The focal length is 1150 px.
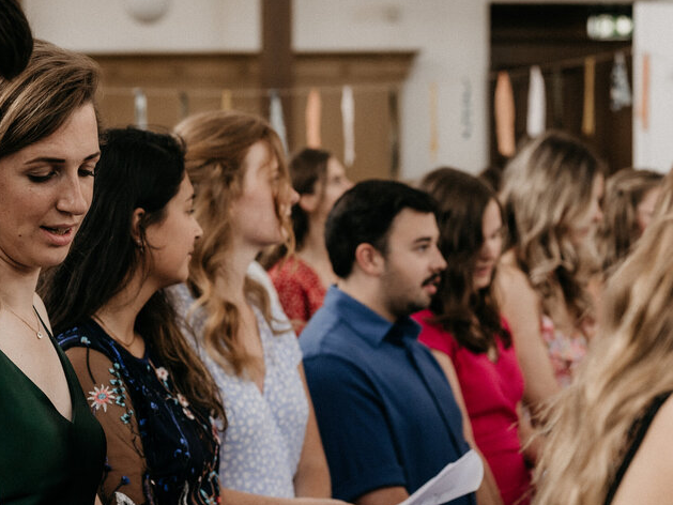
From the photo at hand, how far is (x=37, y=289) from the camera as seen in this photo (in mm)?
2219

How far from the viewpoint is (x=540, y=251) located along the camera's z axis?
13.8 feet

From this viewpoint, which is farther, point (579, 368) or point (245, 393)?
point (245, 393)

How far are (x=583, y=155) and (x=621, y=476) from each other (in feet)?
10.7

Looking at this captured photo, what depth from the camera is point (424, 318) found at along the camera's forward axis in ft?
11.3

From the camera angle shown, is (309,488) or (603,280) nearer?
(309,488)

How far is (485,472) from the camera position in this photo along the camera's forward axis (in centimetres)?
321

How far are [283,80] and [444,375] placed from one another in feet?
17.8

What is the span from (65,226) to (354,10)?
796cm

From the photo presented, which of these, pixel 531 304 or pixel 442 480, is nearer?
pixel 442 480

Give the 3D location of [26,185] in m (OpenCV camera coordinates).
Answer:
(-0.46, -0.10, 1.71)

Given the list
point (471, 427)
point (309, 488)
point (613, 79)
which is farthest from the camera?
point (613, 79)

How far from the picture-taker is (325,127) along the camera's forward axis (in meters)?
9.21

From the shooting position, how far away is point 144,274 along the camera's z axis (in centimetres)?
218

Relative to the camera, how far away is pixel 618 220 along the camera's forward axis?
451cm

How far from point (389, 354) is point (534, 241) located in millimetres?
1368

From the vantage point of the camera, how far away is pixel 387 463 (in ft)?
9.37

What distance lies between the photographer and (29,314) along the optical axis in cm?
176

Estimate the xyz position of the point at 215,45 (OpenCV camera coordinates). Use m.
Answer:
(-0.97, -1.66, 9.30)

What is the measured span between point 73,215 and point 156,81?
7.65m

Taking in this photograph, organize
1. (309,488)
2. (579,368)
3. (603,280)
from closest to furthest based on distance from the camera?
(579,368), (309,488), (603,280)

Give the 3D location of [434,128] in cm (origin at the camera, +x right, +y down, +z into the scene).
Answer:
(74, -93, 882)

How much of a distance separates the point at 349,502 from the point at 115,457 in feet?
3.43
